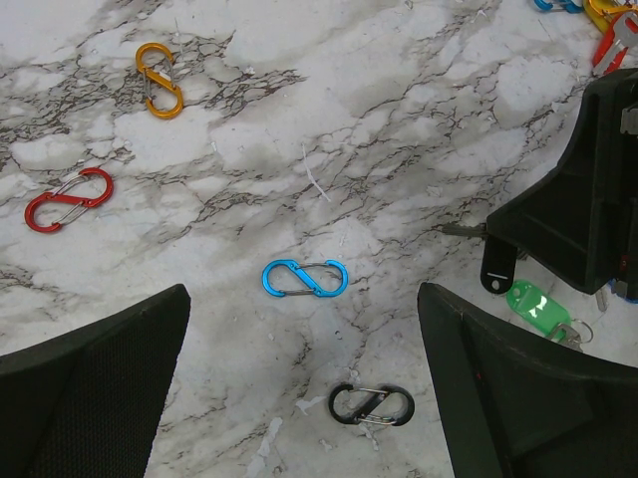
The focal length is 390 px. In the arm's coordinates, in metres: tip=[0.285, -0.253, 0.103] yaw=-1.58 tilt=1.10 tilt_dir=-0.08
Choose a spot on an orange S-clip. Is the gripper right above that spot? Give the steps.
Orange S-clip: pixel (152, 75)
Going straight down, the gripper lands at: (289, 307)
Offset right in the picture ≈ -0.088 m
Offset up in the picture ≈ 0.143 m
Picture right, in the arm's axes = (cos(yaw), sin(yaw)) = (cos(-1.58), sin(-1.58)) = (-0.009, -1.000)
Picture up, in the arm's axes = (-sin(yaw), cos(yaw)) = (1.000, -0.009)
Move = offset right × picture right + offset up × picture up = -0.088 × (-0.009, -1.000) + 0.143 × (1.000, -0.009) = (0.144, 0.087) m
Target = tip + move = (0.285, -0.253) + (0.144, 0.087) = (0.429, -0.166) m
Distance to move = √(0.144² + 0.087²) = 0.168 m
Lined up (within 0.02 m)? 0.168 ≥ 0.02, so no
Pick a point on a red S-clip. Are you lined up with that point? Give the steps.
Red S-clip: pixel (54, 196)
Going straight down, the gripper lands at: (289, 307)
Offset right in the picture ≈ -0.137 m
Offset up in the picture ≈ 0.062 m
Picture right, in the arm's axes = (cos(yaw), sin(yaw)) = (cos(-1.58), sin(-1.58)) = (-0.009, -1.000)
Picture up, in the arm's axes = (-sin(yaw), cos(yaw)) = (1.000, -0.009)
Move = offset right × picture right + offset up × picture up = -0.137 × (-0.009, -1.000) + 0.062 × (1.000, -0.009) = (0.063, 0.136) m
Target = tip + move = (0.285, -0.253) + (0.063, 0.136) = (0.348, -0.117) m
Distance to move = √(0.063² + 0.136²) = 0.150 m
Lined up (within 0.02 m)? 0.150 ≥ 0.02, so no
